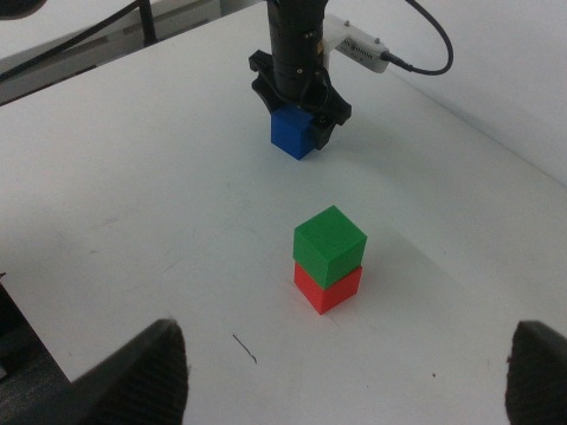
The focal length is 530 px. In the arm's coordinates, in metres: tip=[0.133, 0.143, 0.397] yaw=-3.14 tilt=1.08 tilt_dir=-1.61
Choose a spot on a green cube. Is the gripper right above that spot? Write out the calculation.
Green cube: at (328, 238)
Going straight down, the gripper lands: below the picture
Error right in the picture ≈ 0.022 m
Error up in the picture ≈ 0.257 m
Picture right, in the arm's axes = (cos(yaw), sin(yaw)) = (cos(-3.14), sin(-3.14)) = (-1.000, -0.002)
Picture up, in the arm's axes = (-sin(yaw), cos(yaw)) = (0.002, -1.000)
Move = error right * picture right + error up * picture up = 0.022 * (-1.000, -0.002) + 0.257 * (0.002, -1.000) = (-0.021, -0.257) m
Goal = tip + move = (0.133, 0.143) + (-0.021, -0.257) = (0.112, -0.114) m
Length of the move = sqrt((-0.021)^2 + (-0.257)^2) = 0.258 m
Lined up (within 0.02 m)? 0.258 >= 0.02, so no
